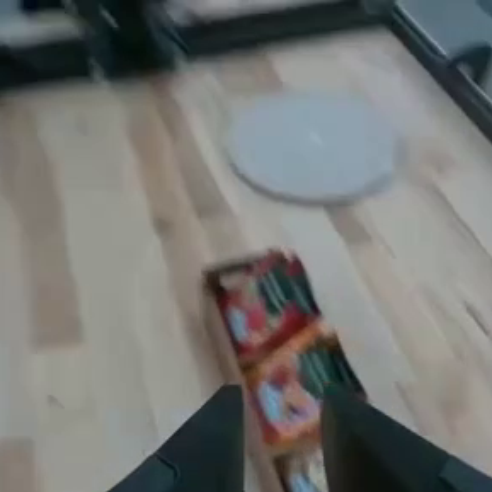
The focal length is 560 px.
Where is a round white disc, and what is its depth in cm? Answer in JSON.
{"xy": [314, 143], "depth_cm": 62.6}
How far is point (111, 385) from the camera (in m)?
0.461
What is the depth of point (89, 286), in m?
0.520
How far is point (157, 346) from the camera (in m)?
0.483
